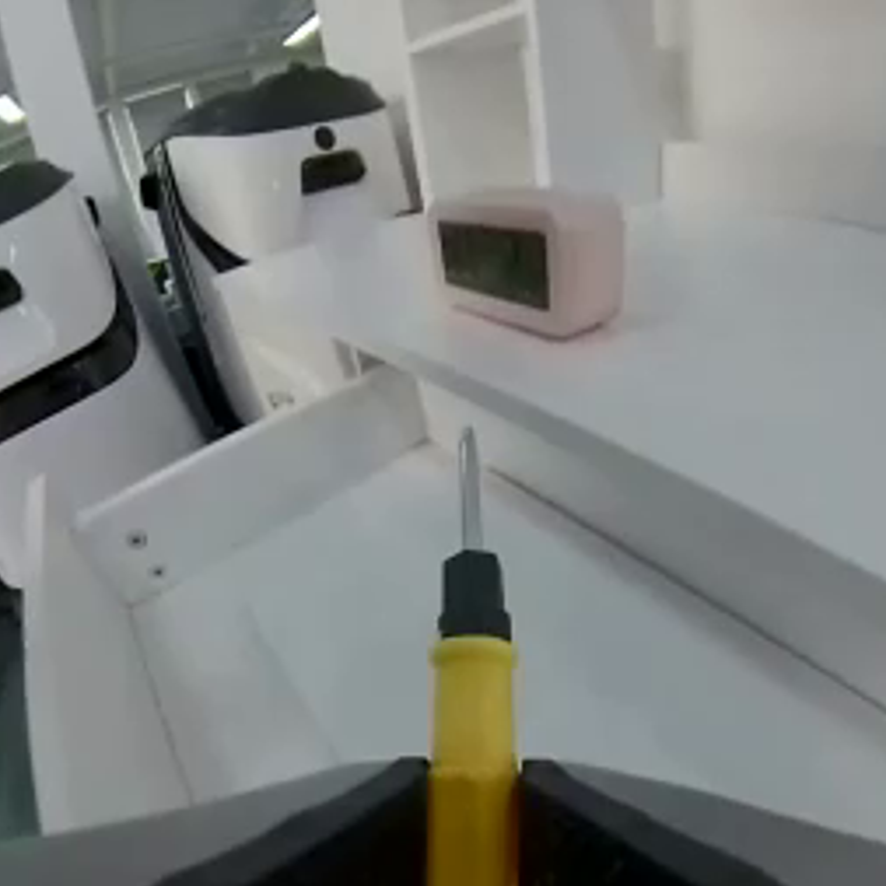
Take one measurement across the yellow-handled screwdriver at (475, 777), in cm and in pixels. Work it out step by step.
Actual size ≈ 1.8 cm
Edges: (428, 777), (516, 777)
Size in the image = 516 - 428 = 88 px
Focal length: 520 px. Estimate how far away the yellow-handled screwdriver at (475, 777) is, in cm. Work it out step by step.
Depth = focal length · actual size / size in the image = 520 · 1.8 / 88 = 10.6 cm
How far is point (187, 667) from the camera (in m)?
0.30
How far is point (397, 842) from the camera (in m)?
0.09
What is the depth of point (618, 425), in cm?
21.6
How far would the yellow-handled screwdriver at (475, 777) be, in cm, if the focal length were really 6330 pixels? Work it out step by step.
Depth = focal length · actual size / size in the image = 6330 · 1.8 / 88 = 129.5 cm
